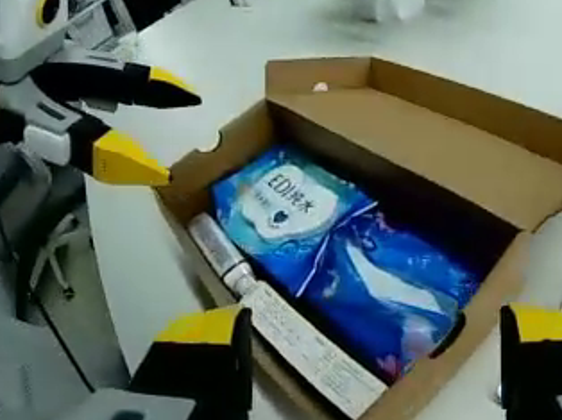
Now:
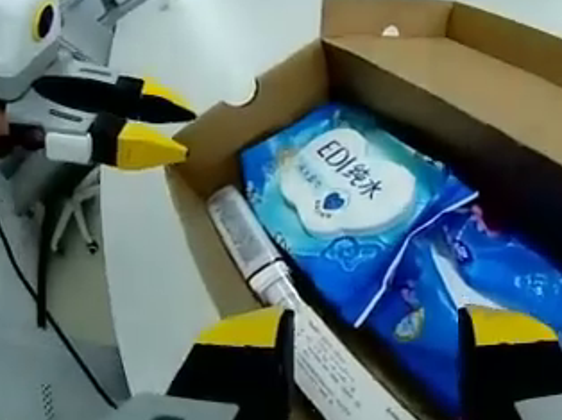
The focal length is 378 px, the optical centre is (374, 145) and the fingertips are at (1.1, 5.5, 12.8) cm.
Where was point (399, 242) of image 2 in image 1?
[323, 239]
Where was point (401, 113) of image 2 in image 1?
[326, 151]
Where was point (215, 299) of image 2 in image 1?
[196, 293]
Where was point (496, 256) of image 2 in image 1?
[394, 245]
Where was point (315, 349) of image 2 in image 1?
[269, 307]
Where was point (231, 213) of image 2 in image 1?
[206, 231]
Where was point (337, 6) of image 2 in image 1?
[277, 71]
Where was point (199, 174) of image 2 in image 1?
[180, 203]
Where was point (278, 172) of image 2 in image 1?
[239, 200]
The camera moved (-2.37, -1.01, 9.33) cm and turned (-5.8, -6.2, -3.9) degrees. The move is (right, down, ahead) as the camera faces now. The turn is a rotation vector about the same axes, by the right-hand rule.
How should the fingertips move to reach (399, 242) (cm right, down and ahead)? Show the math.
Match in image 1: (323, 239)
Lens distortion: small
With the camera's turn undone = (323, 239) rotated by (5.8, 6.2, 3.9) degrees = (360, 196)
Parallax in y = 196 - 242 = -46 px
Pixels from centre = 196 - 145 = 51 px
Depth = (focal length * move down - pixels from centre * move ahead) / parallax = (378 * (-1.01) - 51 * 9.33) / (-46) = (-381.78 - 475.83) / (-46) = -857.61 / (-46) = 18.6 cm
Right of the camera ≈ 1.3 cm
Down from the camera ≈ 5.0 cm
From the fingertips = (right, down, depth) - fingertips = (1.3, 5.0, 18.6) - (1.1, 5.5, 12.8) = (0.2, -0.5, 5.8) cm
Between the fingers? no
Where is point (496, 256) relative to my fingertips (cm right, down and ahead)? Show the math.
Match in image 1: (394, 245)
Lens distortion: too large to triangulate
Estimated depth ≈ 18.2 cm
Right of the camera ≈ 6.3 cm
Down from the camera ≈ 5.8 cm
From the fingertips = (right, down, depth) - fingertips = (6.3, 5.8, 18.2) - (1.1, 5.5, 12.8) = (5.2, 0.3, 5.4) cm
Between the fingers? no
